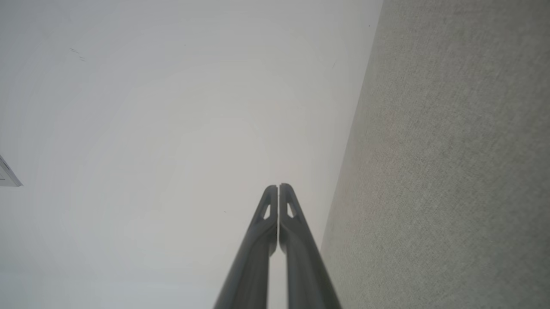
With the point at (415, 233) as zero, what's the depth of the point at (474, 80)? -2.5 inches.
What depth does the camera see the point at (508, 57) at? 4.7 inches.
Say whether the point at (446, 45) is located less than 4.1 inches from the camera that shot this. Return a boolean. False
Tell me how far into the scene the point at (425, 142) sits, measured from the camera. 7.6 inches.
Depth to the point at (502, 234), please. 4.9 inches.
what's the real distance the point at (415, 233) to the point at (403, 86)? 6.2 inches.
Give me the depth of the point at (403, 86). 9.2 inches.
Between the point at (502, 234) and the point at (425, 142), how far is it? 3.6 inches.
